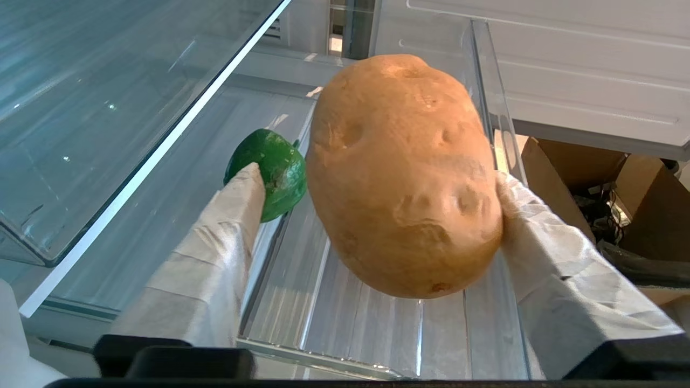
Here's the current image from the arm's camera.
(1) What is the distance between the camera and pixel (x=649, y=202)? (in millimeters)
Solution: 1102
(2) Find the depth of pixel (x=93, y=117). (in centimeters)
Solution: 23.9
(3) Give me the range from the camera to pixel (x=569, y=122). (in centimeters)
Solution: 58.7
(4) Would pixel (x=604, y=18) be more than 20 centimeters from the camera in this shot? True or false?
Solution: true
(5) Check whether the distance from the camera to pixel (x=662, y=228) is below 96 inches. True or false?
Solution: true
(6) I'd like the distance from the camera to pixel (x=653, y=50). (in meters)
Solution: 0.502
